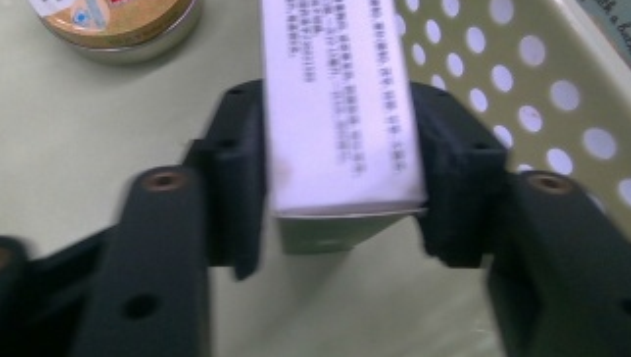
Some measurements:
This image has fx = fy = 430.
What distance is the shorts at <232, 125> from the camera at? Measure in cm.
no shorts visible
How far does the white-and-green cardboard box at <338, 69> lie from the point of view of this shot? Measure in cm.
7.7
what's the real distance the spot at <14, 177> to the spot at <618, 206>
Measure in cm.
20.7
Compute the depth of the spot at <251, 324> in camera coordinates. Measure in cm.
15.9
